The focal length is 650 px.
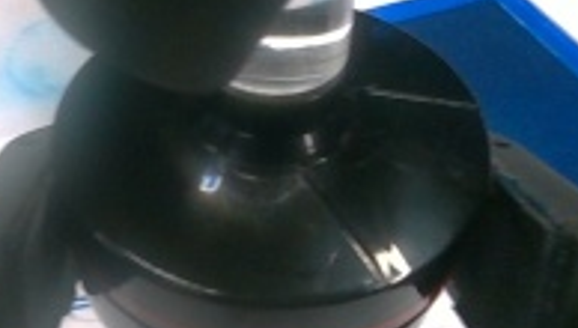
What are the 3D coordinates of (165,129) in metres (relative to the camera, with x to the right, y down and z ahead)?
(-0.016, -0.005, 0.084)

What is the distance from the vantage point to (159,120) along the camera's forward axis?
3.33 inches

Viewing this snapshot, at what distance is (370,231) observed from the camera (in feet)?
0.260

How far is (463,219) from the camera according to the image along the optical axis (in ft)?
0.274

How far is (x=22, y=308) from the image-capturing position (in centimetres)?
7.1

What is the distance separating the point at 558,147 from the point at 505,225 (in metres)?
0.133

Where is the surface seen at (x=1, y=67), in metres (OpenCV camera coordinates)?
(-0.099, -0.033, 0.212)

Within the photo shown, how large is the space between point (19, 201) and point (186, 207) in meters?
0.020

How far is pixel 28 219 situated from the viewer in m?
0.074

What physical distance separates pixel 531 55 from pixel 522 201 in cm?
16.5

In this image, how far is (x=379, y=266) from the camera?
3.04 inches

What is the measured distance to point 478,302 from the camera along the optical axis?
94mm

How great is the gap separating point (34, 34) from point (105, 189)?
0.548 feet

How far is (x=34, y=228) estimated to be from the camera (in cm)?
7.6

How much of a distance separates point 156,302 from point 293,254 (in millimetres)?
18

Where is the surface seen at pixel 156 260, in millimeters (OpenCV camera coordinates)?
(-16, 11, 75)

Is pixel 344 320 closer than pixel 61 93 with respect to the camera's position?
Yes

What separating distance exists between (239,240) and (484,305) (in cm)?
3.8

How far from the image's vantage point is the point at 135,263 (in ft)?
0.247
